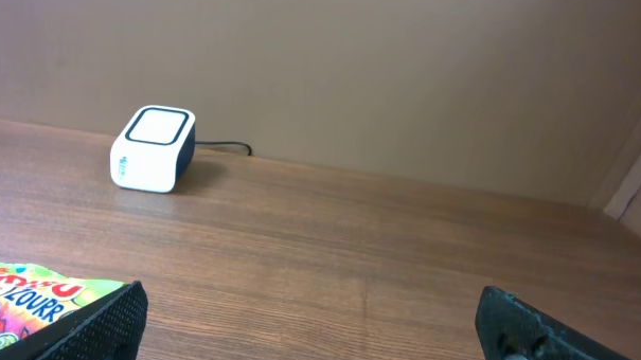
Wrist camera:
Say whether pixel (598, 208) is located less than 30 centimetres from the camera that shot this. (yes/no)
no
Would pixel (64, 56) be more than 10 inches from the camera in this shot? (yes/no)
yes
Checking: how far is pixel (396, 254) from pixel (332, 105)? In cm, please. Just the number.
28.4
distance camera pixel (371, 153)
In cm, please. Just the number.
63.0
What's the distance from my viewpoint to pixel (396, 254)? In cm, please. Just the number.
43.3
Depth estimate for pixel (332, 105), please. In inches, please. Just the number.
23.4
